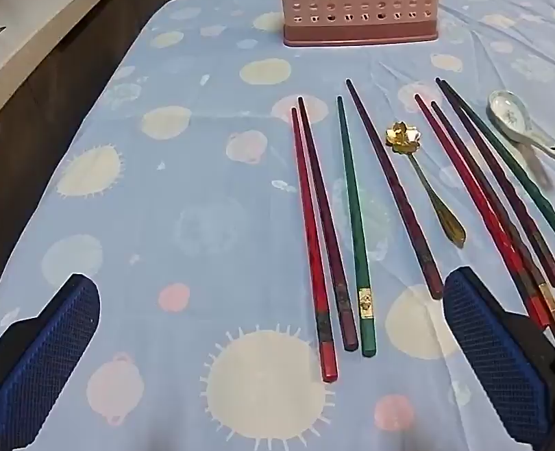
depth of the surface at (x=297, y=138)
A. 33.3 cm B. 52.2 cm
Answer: A. 33.3 cm
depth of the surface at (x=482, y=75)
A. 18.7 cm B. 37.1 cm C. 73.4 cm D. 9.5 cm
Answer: B. 37.1 cm
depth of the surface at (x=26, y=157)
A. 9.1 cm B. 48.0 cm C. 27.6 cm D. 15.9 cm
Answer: B. 48.0 cm
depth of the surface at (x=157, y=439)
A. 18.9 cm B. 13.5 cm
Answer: A. 18.9 cm
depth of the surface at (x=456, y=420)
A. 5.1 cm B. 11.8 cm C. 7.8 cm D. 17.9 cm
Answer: D. 17.9 cm
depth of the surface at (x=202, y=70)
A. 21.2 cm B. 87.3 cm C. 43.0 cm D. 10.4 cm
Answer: C. 43.0 cm
